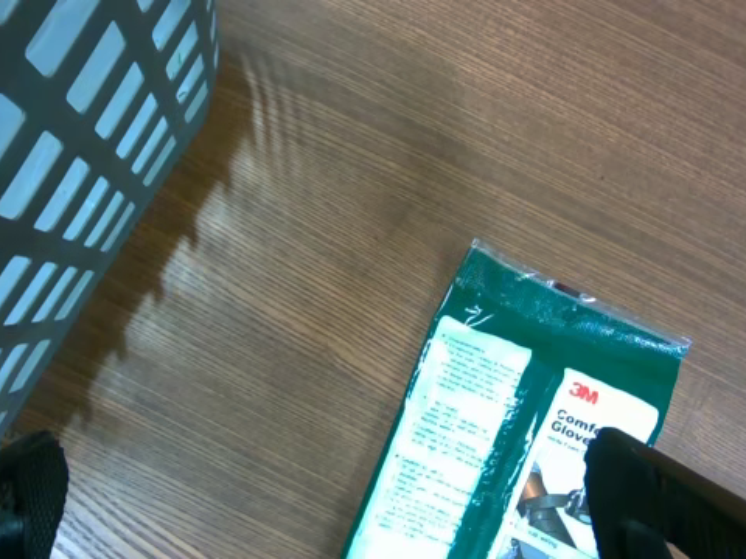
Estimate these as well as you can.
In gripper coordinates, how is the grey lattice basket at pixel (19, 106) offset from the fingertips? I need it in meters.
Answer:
0.075 m to the left / 0.057 m up / 0.057 m forward
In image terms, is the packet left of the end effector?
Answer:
no
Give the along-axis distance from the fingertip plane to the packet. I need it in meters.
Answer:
approximately 0.150 m
